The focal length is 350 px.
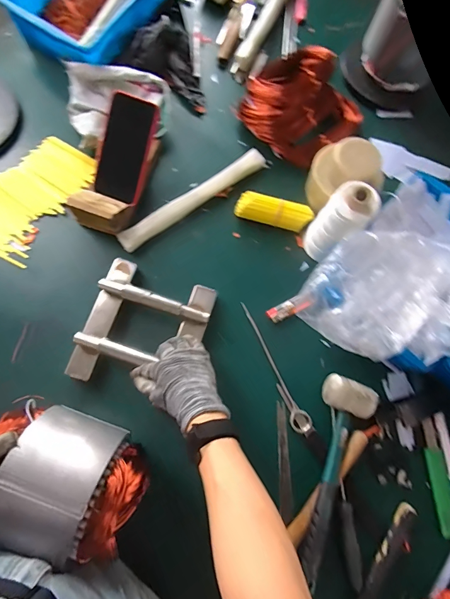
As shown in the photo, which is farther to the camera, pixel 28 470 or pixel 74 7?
pixel 74 7

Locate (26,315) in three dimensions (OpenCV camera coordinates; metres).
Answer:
(-0.324, 0.026, 0.570)

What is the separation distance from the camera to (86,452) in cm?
39.5

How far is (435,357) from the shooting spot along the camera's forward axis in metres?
0.488

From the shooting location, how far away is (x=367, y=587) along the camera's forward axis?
481mm

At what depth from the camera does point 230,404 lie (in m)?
0.561

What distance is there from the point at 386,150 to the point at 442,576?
2.319 ft

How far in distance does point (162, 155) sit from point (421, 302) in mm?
518

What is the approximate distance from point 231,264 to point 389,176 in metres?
0.357

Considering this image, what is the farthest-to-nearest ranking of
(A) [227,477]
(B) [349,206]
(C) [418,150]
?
(C) [418,150] > (B) [349,206] > (A) [227,477]

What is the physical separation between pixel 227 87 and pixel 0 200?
1.590 ft

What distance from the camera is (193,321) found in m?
0.551

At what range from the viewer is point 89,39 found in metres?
0.634

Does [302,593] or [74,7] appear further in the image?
[74,7]

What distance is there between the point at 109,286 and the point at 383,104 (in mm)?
667

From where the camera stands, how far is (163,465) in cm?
58.1

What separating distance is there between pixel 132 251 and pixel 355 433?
455 millimetres

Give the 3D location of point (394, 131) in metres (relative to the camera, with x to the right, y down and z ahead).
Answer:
(0.351, -0.349, 0.725)

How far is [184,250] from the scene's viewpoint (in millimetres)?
608

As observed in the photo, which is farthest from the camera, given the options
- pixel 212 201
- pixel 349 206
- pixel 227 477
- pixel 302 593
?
pixel 212 201

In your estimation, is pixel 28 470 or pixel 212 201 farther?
pixel 212 201

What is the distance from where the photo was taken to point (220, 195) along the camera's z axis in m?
0.636

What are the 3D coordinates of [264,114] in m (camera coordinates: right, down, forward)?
(0.071, -0.331, 0.627)
